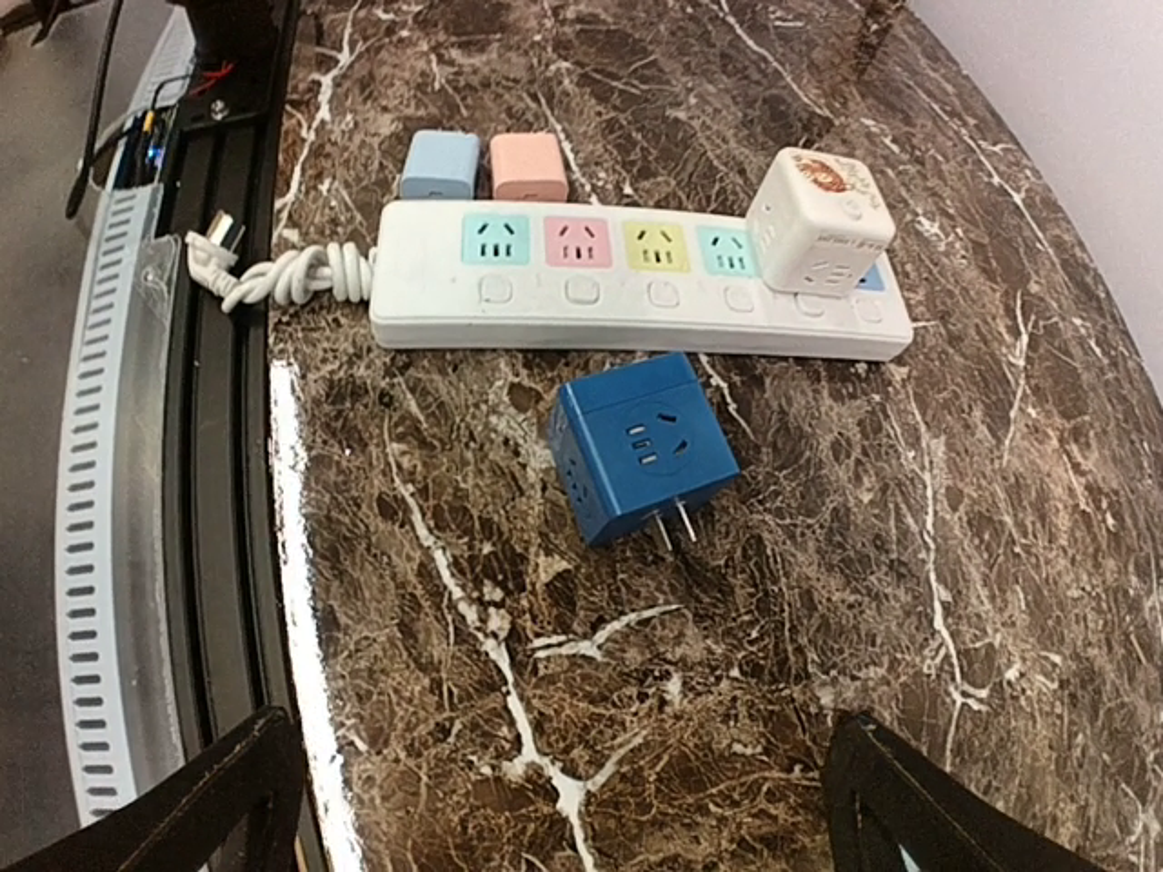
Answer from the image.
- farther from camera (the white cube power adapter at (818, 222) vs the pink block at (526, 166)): The pink block
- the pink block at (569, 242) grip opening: 33 mm
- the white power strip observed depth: 296 mm
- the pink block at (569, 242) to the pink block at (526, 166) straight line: 62 mm
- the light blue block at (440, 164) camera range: 324 mm
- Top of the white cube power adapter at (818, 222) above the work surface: 92 mm
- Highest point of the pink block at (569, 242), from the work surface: 30 mm
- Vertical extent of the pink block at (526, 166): 27 mm
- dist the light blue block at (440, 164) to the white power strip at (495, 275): 88 mm
